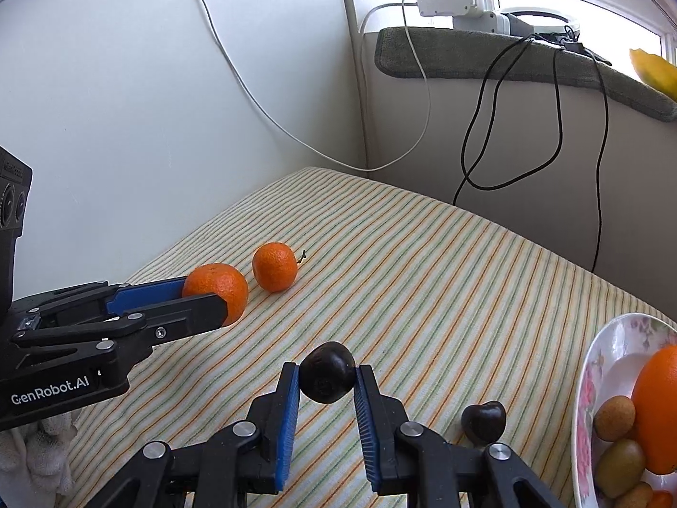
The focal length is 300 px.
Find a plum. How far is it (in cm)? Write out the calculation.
Location: (326, 372)
Edges: (310, 352), (344, 395)
Span in the image = sqrt((344 - 310)^2 + (395 - 352)^2) = 55 px
Actual span: about 2.2 cm
Distance = focal length * actual span / span in the image = 300 * 2.2 / 55 = 12.0 cm
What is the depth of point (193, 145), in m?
0.277
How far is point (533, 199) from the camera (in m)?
0.306
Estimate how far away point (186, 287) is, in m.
0.152
